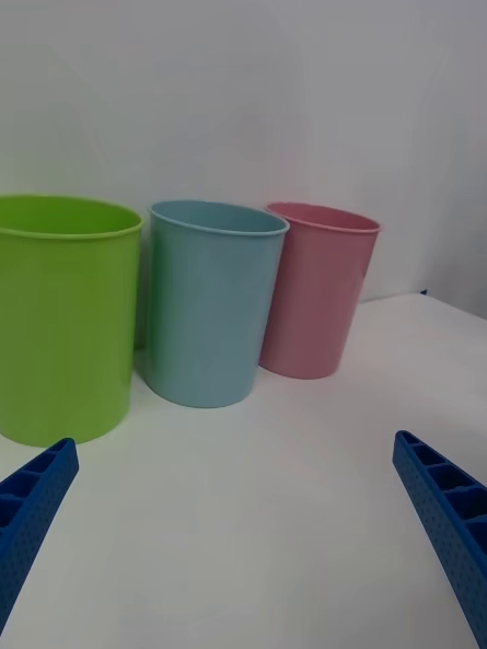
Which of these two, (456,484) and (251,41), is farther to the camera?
(251,41)

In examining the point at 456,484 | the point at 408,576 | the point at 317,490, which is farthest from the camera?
the point at 317,490

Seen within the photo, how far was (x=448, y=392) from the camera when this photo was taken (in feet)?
2.089

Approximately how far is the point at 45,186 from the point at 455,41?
765mm

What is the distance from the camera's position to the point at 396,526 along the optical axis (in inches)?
15.66

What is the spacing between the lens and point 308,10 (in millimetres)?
576

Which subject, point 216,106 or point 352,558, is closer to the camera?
point 352,558

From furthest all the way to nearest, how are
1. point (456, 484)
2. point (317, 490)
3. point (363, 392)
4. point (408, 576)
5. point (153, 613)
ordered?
point (363, 392)
point (317, 490)
point (408, 576)
point (153, 613)
point (456, 484)

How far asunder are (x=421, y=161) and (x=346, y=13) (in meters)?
0.348

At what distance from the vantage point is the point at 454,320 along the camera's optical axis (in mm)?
924

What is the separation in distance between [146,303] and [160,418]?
0.172 metres

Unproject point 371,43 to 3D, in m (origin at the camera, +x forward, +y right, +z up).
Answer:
(0.666, 0.199, 0.438)

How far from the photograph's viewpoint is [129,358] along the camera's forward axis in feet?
1.500

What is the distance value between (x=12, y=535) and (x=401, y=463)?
11.8 centimetres

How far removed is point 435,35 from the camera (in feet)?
2.420

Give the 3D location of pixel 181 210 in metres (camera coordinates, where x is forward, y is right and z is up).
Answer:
(0.562, -0.082, 0.149)

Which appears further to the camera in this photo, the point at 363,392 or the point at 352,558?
the point at 363,392

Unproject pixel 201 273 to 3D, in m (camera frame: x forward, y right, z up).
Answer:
(0.450, -0.043, 0.054)

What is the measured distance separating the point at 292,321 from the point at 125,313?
249 millimetres

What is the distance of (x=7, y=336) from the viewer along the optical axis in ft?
1.226

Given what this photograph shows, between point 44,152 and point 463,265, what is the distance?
105.8cm

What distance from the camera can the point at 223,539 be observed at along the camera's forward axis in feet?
1.173

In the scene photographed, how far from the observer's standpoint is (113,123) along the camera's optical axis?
490mm
